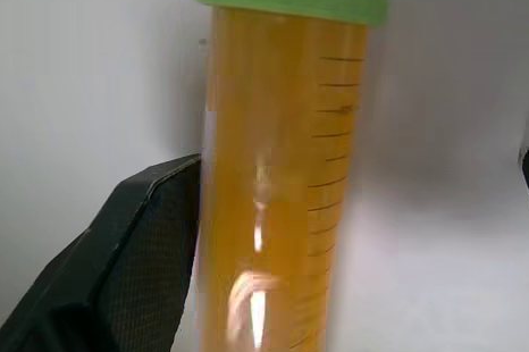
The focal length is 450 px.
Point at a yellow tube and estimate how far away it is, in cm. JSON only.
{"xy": [284, 73], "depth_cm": 7.3}
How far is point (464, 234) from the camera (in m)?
0.111
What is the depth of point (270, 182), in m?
0.079
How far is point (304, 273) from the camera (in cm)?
8.8
